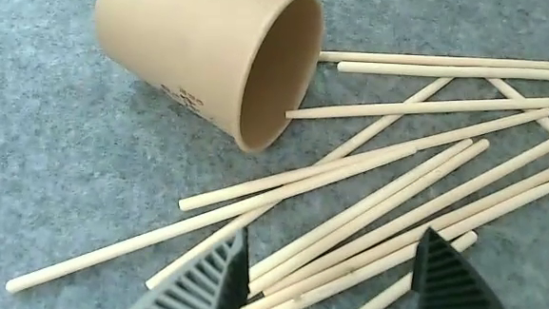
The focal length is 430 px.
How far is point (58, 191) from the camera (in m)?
0.20
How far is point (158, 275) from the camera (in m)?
0.18
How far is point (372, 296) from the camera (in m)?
0.18
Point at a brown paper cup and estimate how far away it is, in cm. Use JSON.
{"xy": [230, 45], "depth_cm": 14.2}
